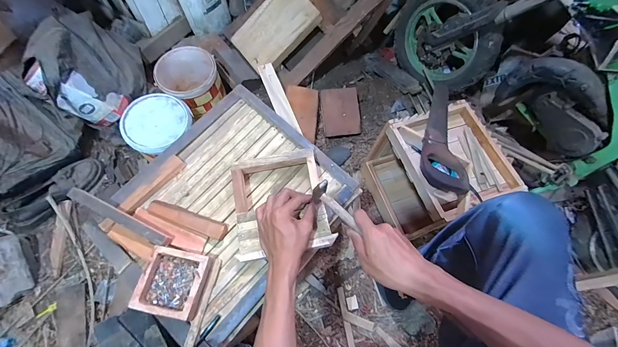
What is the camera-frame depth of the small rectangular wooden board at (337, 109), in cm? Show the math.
Edge pixels: (341, 88), (341, 136)
Physical span parallel to the image plane ≈ 16.3 cm
Apparent span = 136 − 88 = 48 px
Focal length ≈ 290 px
Depth = focal length × physical span / apparent span = 290 × 16.3 / 48 = 98.5 cm
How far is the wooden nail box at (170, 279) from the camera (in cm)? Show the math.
Edge pixels: (181, 250), (159, 315)
Physical span parallel to the image plane ≈ 11.2 cm
Apparent span = √((181 − 159)² + (315 − 250)²) = 69 px
Depth = focal length × physical span / apparent span = 290 × 11.2 / 69 = 47.1 cm
